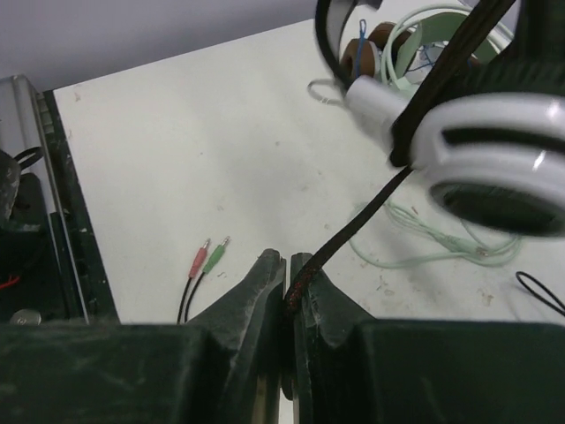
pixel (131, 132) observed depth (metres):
0.515
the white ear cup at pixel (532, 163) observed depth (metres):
0.152
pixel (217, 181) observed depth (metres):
0.475
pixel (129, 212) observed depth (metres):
0.451
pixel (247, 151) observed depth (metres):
0.501
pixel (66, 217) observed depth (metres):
0.448
